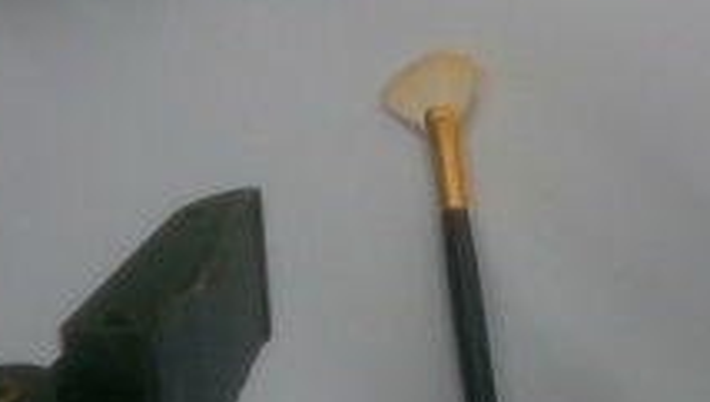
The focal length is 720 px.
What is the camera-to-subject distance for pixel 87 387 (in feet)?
0.230

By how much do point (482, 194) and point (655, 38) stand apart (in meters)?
0.080

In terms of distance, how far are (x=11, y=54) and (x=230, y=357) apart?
7.38 inches

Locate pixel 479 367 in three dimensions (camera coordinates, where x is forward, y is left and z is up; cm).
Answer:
(16.5, -2.9, -3.8)

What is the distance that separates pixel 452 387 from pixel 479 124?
0.252 feet

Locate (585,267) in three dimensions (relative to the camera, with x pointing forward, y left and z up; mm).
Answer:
(180, -59, -17)

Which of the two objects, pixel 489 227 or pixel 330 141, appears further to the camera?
pixel 330 141

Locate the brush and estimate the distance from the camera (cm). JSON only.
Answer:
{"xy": [462, 284], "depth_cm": 17.6}

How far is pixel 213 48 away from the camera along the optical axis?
0.233 metres

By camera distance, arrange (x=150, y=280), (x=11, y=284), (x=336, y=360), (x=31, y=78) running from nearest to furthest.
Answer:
1. (x=150, y=280)
2. (x=336, y=360)
3. (x=11, y=284)
4. (x=31, y=78)

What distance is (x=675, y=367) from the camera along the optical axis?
0.538ft

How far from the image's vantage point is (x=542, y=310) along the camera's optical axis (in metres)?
0.176

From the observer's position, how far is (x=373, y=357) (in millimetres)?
175

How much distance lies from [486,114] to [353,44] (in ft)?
0.162

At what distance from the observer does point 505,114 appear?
0.680 ft

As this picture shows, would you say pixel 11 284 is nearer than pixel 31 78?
Yes

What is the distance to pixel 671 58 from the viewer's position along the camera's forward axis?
212mm

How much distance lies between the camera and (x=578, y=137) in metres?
0.200
